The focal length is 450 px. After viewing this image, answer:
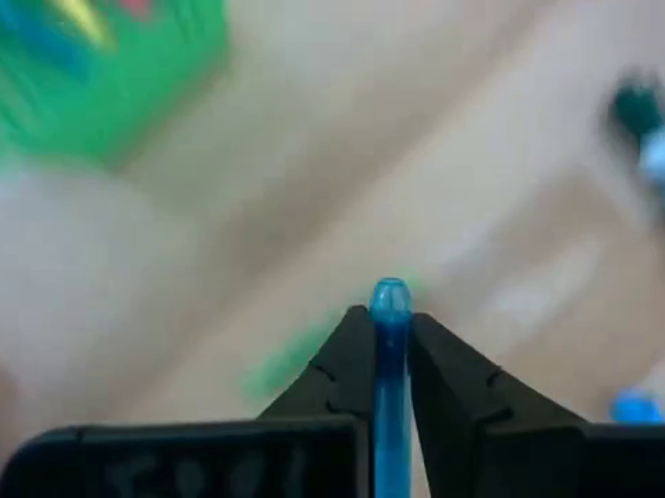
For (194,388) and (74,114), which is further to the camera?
(194,388)

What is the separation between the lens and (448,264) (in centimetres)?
19.0

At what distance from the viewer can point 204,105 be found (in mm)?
206

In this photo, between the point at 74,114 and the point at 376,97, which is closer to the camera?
the point at 74,114

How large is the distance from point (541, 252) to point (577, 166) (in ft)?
0.13

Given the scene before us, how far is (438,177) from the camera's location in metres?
0.19

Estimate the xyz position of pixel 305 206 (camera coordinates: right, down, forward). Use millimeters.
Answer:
(-12, -19, 198)

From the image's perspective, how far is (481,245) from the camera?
0.621 feet

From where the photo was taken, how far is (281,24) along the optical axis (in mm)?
206

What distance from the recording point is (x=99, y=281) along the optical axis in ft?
0.67

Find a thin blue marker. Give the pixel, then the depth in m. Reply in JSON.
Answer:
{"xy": [389, 363], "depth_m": 0.093}

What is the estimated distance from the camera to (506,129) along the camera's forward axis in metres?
0.19

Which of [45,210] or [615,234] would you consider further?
[45,210]

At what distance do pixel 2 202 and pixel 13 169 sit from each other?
1.6cm

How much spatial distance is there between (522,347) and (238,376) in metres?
0.12

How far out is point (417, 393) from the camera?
0.285 feet

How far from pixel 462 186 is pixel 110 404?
181mm

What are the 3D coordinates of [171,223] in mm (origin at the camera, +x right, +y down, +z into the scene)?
(-72, -11, 204)
